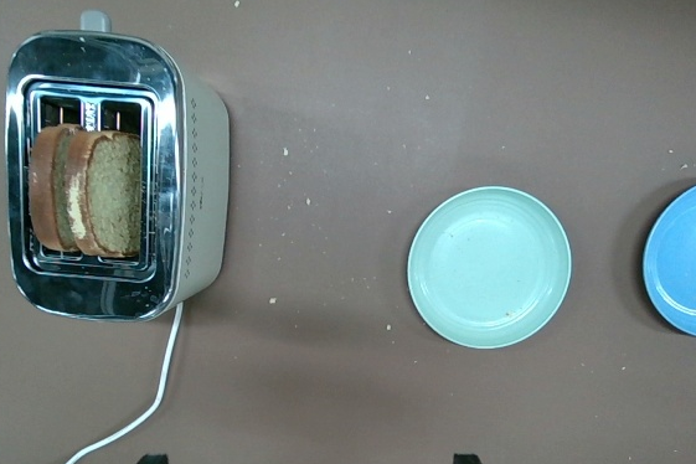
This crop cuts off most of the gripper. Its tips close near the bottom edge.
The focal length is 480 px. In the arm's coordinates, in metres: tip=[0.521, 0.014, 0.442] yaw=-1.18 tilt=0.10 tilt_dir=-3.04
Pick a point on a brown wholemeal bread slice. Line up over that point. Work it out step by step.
Brown wholemeal bread slice: pixel (50, 149)
Spot straight below the gripper: (344, 265)
Offset right in the picture ≈ -0.222 m
Offset up in the picture ≈ 0.128 m
Picture right, in the arm's axes = (cos(yaw), sin(yaw)) = (cos(-1.18), sin(-1.18)) = (0.381, -0.925)
Picture up, in the arm's axes = (-sin(yaw), cos(yaw)) = (0.925, 0.381)
Move = offset right × picture right + offset up × picture up = -0.222 × (0.381, -0.925) + 0.128 × (0.925, 0.381) = (0.034, 0.254) m
Target = tip + move = (0.521, 0.014) + (0.034, 0.254) = (0.555, 0.268) m
Distance to move = √(0.034² + 0.254²) = 0.256 m
Lined up to begin with (within 0.02 m)? 0.256 ≥ 0.02, so no
